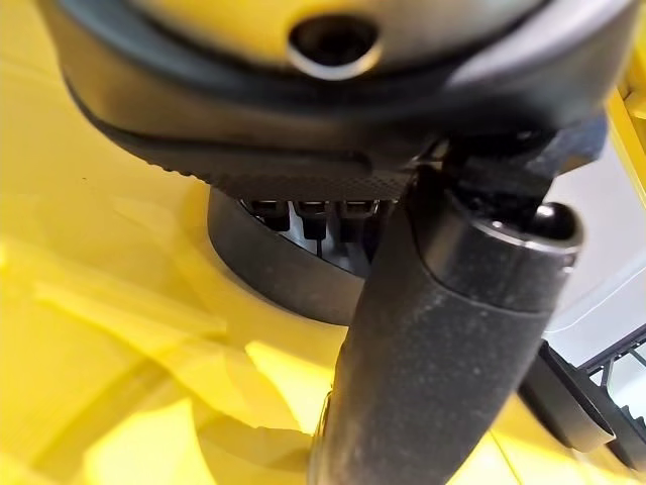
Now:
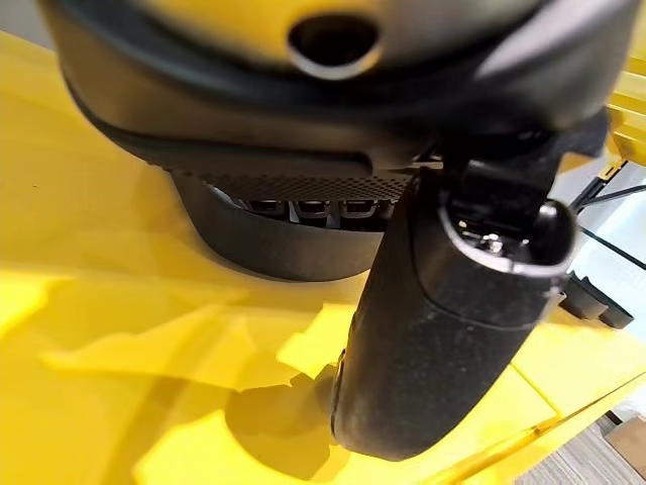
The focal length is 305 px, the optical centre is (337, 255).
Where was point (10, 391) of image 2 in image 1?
out of view
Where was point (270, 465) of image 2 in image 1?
out of view
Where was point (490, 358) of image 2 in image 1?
on the gripper
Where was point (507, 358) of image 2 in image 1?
on the gripper
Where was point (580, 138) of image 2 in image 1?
on the gripper
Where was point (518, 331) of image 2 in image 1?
on the gripper
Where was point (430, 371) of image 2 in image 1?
on the gripper
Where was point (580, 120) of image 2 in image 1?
on the gripper
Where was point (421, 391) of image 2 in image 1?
on the gripper
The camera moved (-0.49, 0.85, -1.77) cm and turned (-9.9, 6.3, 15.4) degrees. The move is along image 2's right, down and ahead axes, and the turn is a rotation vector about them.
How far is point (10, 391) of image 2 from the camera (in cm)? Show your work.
In image 1: out of view, so can't triangulate
Estimated depth ~ 9.3 cm
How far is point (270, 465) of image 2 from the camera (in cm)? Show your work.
In image 1: out of view, so can't triangulate
Estimated depth ~ 9.6 cm
